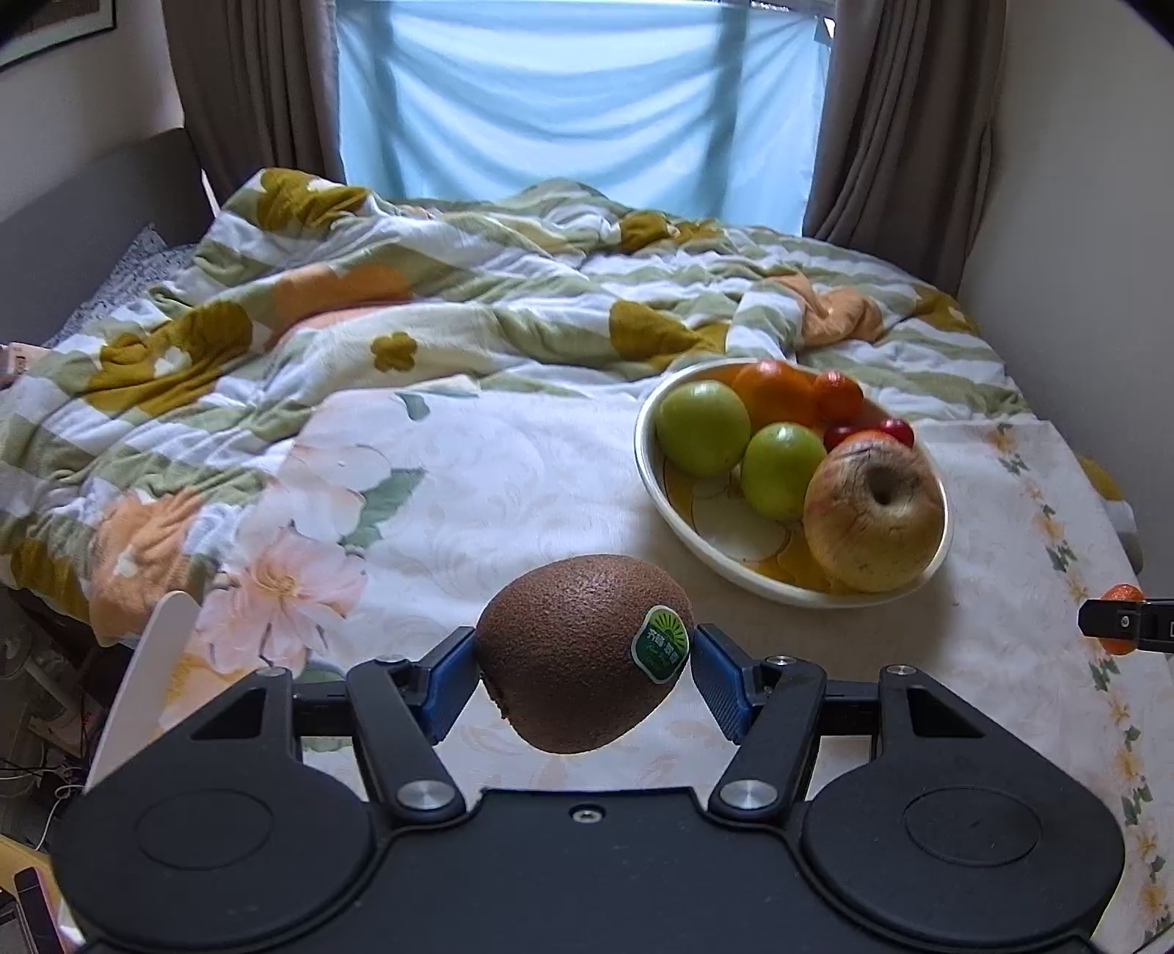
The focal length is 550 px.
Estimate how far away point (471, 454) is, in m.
0.34
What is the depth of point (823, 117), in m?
1.00
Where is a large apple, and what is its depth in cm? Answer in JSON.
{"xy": [873, 514], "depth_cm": 21.4}
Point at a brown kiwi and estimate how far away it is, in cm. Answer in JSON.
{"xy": [580, 653], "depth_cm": 11.7}
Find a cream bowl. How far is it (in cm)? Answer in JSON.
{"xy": [734, 572], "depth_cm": 24.3}
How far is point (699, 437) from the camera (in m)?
0.29
